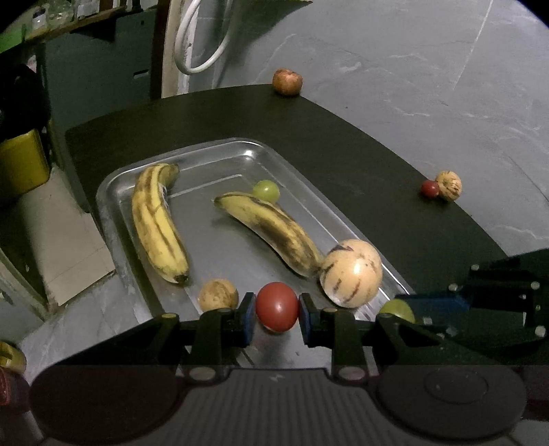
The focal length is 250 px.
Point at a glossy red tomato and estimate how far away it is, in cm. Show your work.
Position in the image: (277, 311)
Edge pixels: (277, 281), (277, 333)
Size in pixels = 333 - 281 = 52 px
True size ~ 3.3 cm
Distance from the camera = focal length * true size / size in pixels = 250 * 3.3 / 52 = 15.9 cm
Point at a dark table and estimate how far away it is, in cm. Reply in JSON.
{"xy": [360, 165], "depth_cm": 36.7}
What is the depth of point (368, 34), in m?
0.345
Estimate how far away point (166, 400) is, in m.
0.043
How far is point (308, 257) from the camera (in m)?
0.192
